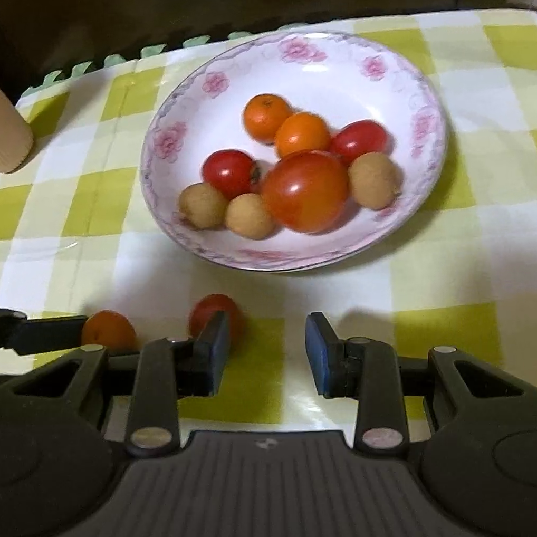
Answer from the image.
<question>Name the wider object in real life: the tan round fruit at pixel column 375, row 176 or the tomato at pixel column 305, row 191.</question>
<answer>The tomato.</answer>
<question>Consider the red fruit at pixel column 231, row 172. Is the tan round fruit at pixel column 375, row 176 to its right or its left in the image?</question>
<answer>Right.</answer>
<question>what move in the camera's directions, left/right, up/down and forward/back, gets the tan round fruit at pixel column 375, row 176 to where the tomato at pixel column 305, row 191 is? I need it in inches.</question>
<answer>1.4 inches left / 0.3 inches down / 0.1 inches back.</answer>
